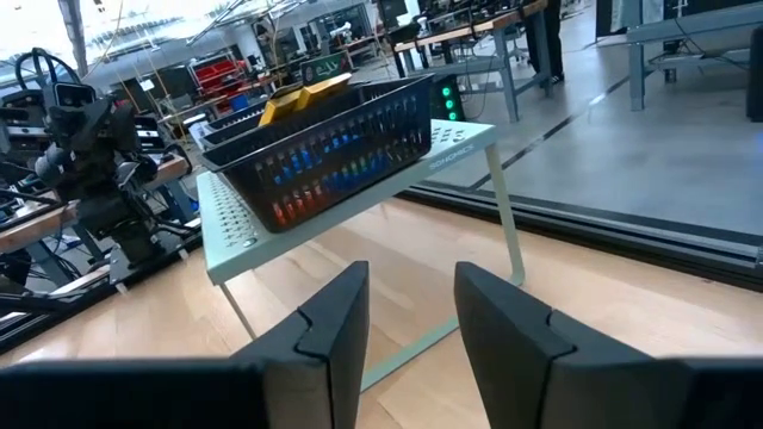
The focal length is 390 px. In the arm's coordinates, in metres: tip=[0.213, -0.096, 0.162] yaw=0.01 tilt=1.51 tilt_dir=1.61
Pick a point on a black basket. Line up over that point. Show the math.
Black basket: at (303, 161)
Where the gripper would land: below the image
Gap right in the image: about -0.055 m
Gap up in the image: about 0.129 m
Image right, in the arm's axes = (cos(yaw), sin(yaw)) = (cos(0.01), sin(0.01)) = (1.000, 0.010)
Image up, in the arm's axes = (-sin(yaw), cos(yaw)) = (-0.010, 1.000)
Move = gap right * image right + gap up * image up = -0.055 * (1.000, 0.010) + 0.129 * (-0.010, 1.000) = (-0.056, 0.128) m
New position = tip + move = (0.213, -0.096) + (-0.056, 0.128) = (0.157, 0.032) m
Length of the move = sqrt((-0.056)^2 + 0.128^2) = 0.140 m
Lined up to begin with (within 0.02 m)? 0.140 >= 0.02, so no
